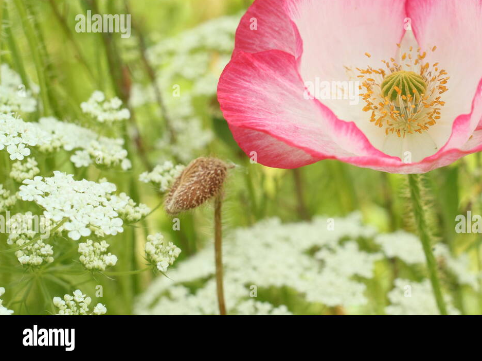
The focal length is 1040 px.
Operator: Checking: how far is the white flower bud cluster near (81, 204) from my camera right now?
[1] 13.1 in
[2] 8.6 in
Robot: 2
Operator: Nearer to camera: the white lace flower cluster near (296, 269), or the poppy seed pod?
[1] the white lace flower cluster
[2] the poppy seed pod
Robot: 2
Operator: what is the distance from camera to the spot at (91, 6) minus the distance to the spot at (278, 159)
[1] 1.8 in
[2] 3.6 in
Robot: 1
Operator: Estimate how far from the lens the flower stem near (425, 240) is.
[1] 16.0 in
[2] 9.1 in
Robot: 2
